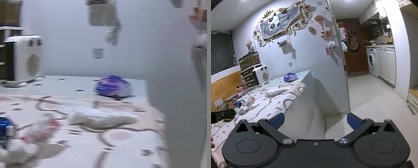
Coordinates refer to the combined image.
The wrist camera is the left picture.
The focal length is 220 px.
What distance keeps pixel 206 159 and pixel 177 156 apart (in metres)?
0.64

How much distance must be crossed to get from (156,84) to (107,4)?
0.53m

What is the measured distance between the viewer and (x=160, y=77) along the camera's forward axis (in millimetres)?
1199

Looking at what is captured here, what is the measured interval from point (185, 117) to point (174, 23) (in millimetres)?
548

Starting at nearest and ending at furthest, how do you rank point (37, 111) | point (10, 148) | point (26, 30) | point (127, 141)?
point (10, 148)
point (127, 141)
point (37, 111)
point (26, 30)

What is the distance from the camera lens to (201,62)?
1142 mm

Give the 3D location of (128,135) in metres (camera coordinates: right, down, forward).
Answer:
(0.055, 0.116, 0.489)

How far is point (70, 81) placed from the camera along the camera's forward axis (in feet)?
3.58

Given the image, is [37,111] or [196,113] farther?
[196,113]

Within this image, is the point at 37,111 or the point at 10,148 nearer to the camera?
the point at 10,148

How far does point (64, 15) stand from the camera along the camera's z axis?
122.3 cm

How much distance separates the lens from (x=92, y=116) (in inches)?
21.00

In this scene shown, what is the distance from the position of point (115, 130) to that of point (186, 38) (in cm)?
82.5

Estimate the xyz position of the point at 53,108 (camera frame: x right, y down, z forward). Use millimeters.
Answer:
(-153, 71, 667)

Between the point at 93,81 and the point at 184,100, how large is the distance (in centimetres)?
53.1

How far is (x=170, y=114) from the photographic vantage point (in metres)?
1.23

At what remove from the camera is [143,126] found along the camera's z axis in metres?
0.54

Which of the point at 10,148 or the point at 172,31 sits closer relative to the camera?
the point at 10,148

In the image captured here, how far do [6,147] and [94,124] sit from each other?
8.86 inches

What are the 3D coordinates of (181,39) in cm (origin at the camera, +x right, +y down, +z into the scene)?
(41.0, -25.6, 113.8)

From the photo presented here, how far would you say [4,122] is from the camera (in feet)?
1.37

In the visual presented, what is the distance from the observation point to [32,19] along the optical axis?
1.26 meters

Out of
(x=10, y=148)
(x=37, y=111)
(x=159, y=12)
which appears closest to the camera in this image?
(x=10, y=148)
